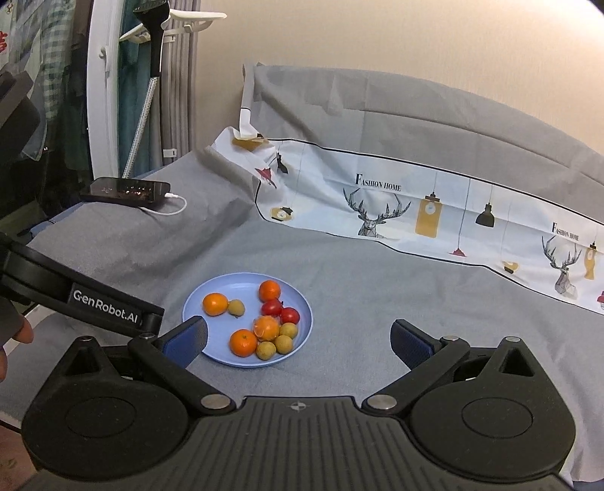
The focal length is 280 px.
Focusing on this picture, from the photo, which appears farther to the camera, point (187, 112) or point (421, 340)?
point (187, 112)

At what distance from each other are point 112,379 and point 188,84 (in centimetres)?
117.5

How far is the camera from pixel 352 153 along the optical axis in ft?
2.31

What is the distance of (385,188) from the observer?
0.71 meters

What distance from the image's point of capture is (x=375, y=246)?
0.64 meters

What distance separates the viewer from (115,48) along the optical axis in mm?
646

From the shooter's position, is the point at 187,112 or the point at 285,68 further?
the point at 187,112

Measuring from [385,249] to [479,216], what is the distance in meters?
0.30

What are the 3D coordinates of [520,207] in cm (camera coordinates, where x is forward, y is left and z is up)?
(59.1, -59.7, 12.4)

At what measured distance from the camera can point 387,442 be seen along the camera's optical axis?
0.04 meters

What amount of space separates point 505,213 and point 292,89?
0.68 m

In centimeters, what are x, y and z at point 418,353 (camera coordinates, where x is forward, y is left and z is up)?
(10.0, -4.6, -4.0)

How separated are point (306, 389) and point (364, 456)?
1.067 ft

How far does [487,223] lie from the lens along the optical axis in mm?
639

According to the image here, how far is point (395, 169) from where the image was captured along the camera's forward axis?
689 millimetres

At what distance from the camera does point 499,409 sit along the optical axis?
4.5 centimetres

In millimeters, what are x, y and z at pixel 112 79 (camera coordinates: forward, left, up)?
(729, 707, 651)

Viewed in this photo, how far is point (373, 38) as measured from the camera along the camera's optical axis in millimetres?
679

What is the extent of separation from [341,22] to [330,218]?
2.159 ft

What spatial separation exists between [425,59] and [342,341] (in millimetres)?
838

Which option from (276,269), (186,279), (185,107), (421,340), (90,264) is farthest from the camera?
(185,107)

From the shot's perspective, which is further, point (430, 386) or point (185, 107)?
point (185, 107)

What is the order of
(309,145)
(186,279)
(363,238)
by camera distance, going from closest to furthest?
(186,279) < (363,238) < (309,145)
